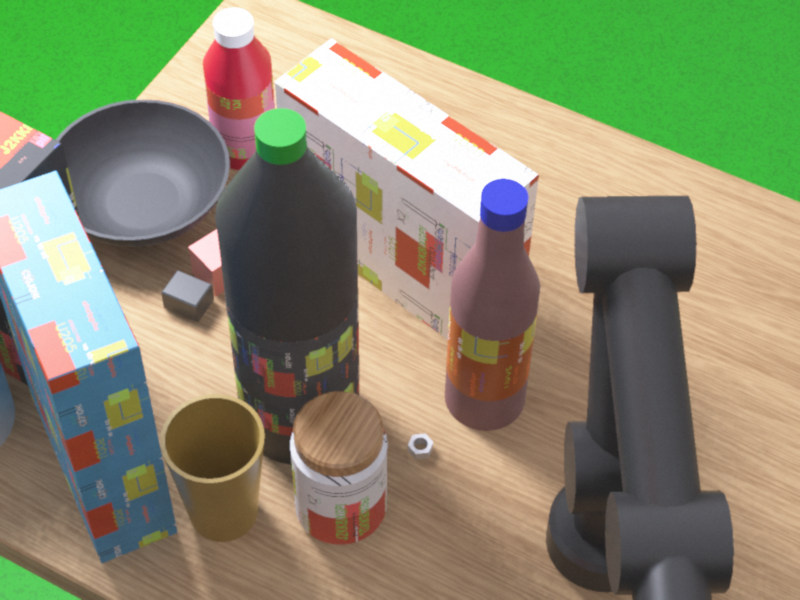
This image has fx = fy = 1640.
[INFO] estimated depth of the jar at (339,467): 105.6 centimeters
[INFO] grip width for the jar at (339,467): 6.2 centimeters
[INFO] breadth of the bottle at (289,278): 8.5 centimeters
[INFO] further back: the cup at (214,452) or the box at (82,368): the cup
